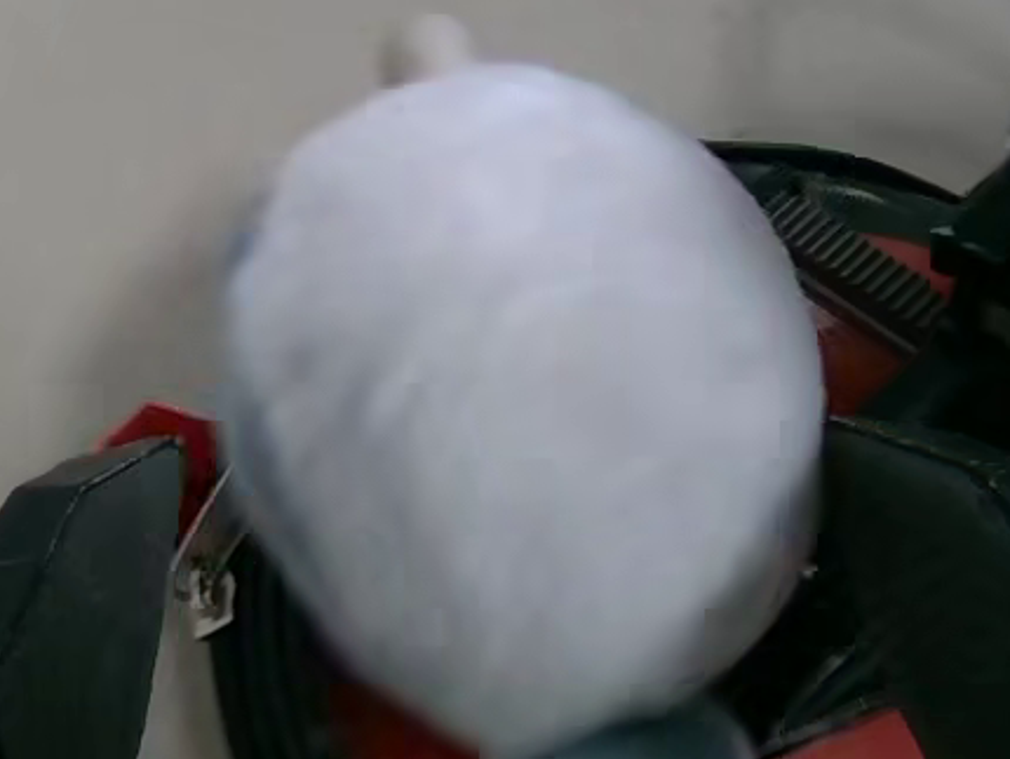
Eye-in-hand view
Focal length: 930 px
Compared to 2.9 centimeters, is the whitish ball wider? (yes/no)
yes
